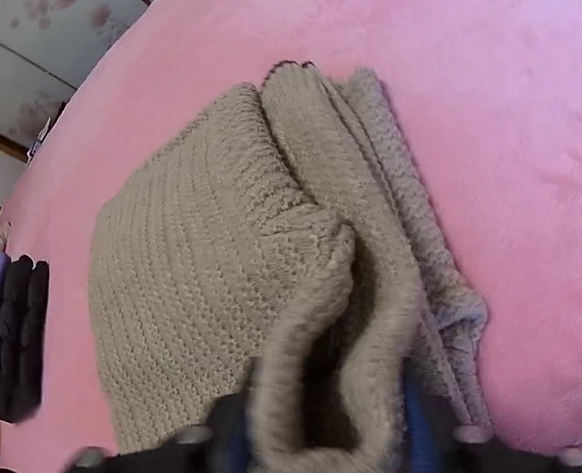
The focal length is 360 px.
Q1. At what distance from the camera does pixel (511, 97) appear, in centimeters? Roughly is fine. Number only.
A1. 17

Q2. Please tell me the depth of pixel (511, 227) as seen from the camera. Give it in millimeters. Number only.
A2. 152

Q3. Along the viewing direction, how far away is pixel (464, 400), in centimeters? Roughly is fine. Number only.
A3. 13

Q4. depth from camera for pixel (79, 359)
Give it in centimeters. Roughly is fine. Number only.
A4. 38

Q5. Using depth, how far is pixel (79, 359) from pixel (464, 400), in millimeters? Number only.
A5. 438

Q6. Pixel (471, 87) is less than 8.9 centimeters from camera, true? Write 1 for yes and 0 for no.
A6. 0

